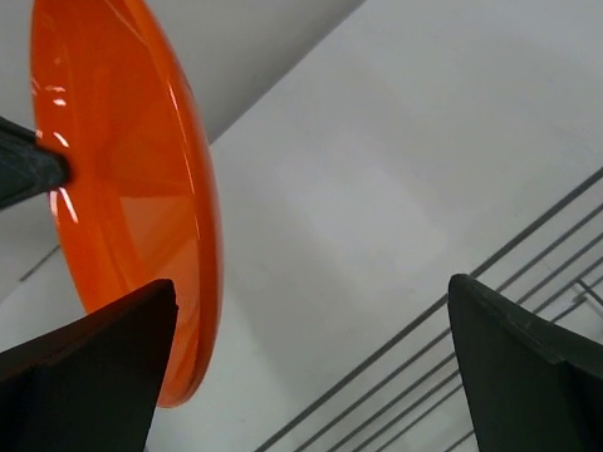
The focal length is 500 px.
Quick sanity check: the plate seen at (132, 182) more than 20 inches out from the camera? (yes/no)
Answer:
no
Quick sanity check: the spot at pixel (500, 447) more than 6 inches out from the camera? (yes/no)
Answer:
no
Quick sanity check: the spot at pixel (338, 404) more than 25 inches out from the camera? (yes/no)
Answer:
no
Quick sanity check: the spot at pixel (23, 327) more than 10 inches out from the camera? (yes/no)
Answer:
yes
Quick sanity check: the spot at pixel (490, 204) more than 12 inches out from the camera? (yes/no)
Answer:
yes
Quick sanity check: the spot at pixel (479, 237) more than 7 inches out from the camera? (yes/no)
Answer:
yes
